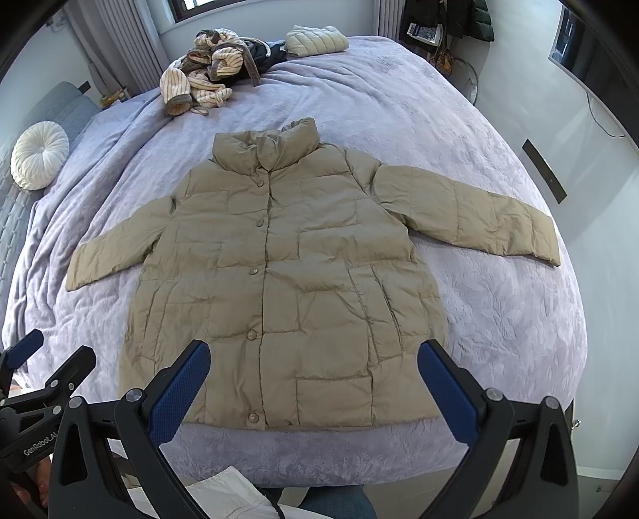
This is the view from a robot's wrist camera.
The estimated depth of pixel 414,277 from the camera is 36 cm.
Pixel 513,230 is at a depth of 38 cm.
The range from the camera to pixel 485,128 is 50 cm.
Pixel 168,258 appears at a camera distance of 42 cm.
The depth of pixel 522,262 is 37 cm.
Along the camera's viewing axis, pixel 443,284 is 38 cm out.
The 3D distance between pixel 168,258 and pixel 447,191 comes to 57 cm.
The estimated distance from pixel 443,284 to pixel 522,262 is 21 cm.
